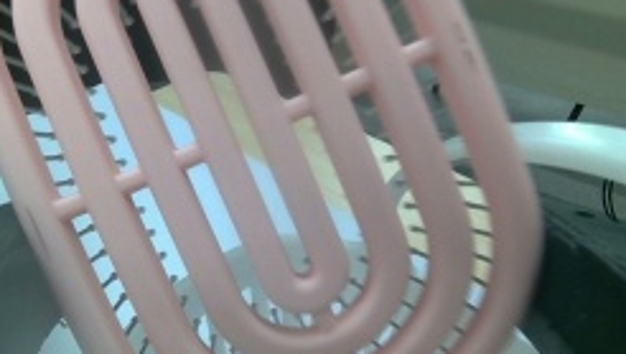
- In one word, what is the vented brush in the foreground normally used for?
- Grooming
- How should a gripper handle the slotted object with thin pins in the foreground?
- Grip it gently by its solid frame or handle, so the thin pins aren't bent.
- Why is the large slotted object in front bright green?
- It isn't green; the large slotted object in front is pale pink.
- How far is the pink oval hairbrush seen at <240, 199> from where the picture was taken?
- 2.9 inches.
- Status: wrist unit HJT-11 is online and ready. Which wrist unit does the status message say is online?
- The wrist unit that is online is HJT-11.
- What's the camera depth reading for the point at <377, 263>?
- 3.0 inches.
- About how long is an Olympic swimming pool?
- 50 metres
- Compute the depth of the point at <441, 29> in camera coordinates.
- 3.0 inches.
